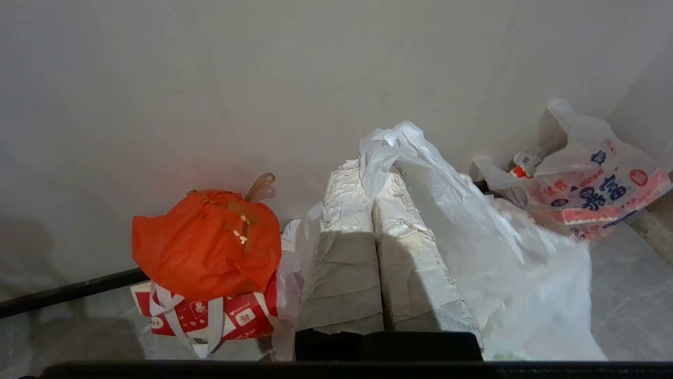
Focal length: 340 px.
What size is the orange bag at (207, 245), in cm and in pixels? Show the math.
Actual size ≈ 19.5 cm
Edge pixels: (199, 191), (215, 297)
Apparent size = sqrt((215 - 199)^2 + (297 - 191)^2) = 107 px
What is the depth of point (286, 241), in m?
0.781
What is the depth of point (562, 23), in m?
0.629
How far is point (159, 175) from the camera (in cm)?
62.5
